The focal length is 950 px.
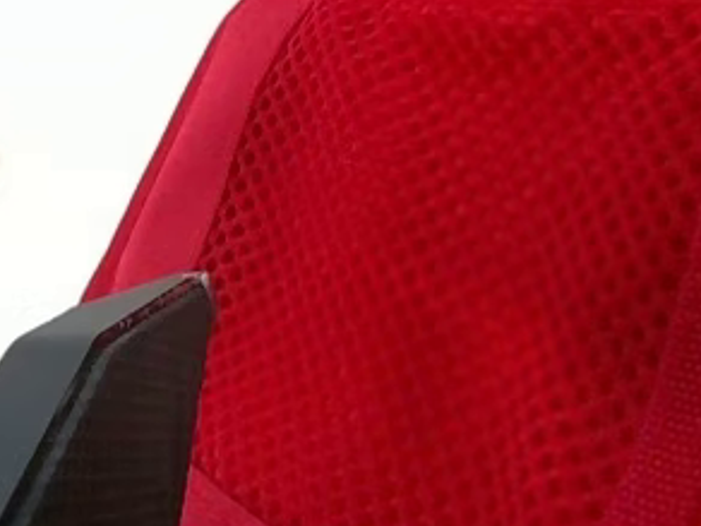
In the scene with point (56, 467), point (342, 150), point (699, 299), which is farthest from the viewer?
point (342, 150)

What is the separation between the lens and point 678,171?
0.11 meters

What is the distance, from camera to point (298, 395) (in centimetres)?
14.5

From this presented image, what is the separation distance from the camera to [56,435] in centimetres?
6.8

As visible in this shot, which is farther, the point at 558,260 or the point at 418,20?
the point at 418,20

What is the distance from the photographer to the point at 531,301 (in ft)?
0.39

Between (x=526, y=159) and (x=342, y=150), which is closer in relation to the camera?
(x=526, y=159)

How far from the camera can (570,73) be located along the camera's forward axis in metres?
0.13

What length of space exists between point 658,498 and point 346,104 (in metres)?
0.09

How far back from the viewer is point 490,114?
137mm

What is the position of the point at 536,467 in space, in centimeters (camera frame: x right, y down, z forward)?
(2.2, 2.4, 11.0)

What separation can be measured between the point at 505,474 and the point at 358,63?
0.08 m

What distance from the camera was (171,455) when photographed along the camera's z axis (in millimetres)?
87

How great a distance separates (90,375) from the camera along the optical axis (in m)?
0.07

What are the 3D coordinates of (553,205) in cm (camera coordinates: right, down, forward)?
(2.7, -0.7, 12.2)
